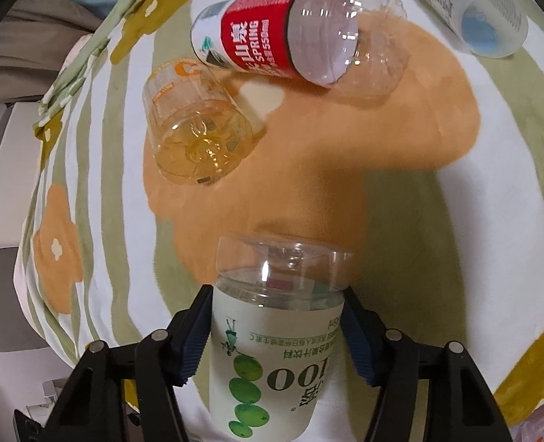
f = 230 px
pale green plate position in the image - Not found.
striped flower blanket pixel - [442, 238]
